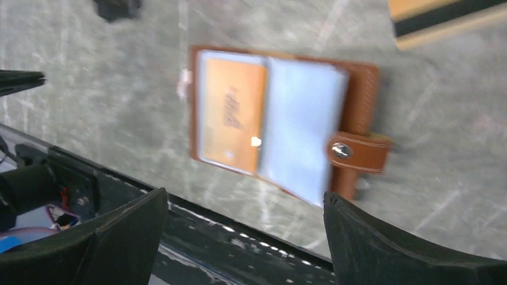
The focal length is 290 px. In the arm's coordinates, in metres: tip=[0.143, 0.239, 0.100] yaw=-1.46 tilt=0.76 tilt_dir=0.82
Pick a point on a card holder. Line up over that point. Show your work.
Card holder: at (280, 128)
Where the gripper would land: (299, 159)
Gap right in the image ≈ -0.018 m
Gap up in the image ≈ 0.019 m
Image right, in the arm's axes = (cos(yaw), sin(yaw)) = (cos(-1.46), sin(-1.46)) = (0.111, -0.994)
Image up, in the arm's axes = (-sin(yaw), cos(yaw)) = (0.994, 0.111)
Move = gap right · image right + gap up · image up = -0.018 · (0.111, -0.994) + 0.019 · (0.994, 0.111) = (0.017, 0.020) m
Goal = tip + move = (0.143, 0.239) + (0.017, 0.020) = (0.160, 0.259) m
Distance to move = √(0.017² + 0.020²) = 0.026 m
Already lined up (within 0.02 m)? 0.026 ≥ 0.02, so no
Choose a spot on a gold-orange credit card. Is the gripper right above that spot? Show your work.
Gold-orange credit card: at (232, 114)
Where the gripper would land: (299, 159)
Gap right in the image ≈ -0.064 m
Gap up in the image ≈ 0.025 m
Image right, in the arm's axes = (cos(yaw), sin(yaw)) = (cos(-1.46), sin(-1.46)) = (0.111, -0.994)
Image up, in the arm's axes = (-sin(yaw), cos(yaw)) = (0.994, 0.111)
Move = gap right · image right + gap up · image up = -0.064 · (0.111, -0.994) + 0.025 · (0.994, 0.111) = (0.018, 0.066) m
Goal = tip + move = (0.143, 0.239) + (0.018, 0.066) = (0.161, 0.305) m
Distance to move = √(0.018² + 0.066²) = 0.068 m
Lined up (within 0.02 m)? 0.068 ≥ 0.02, so no
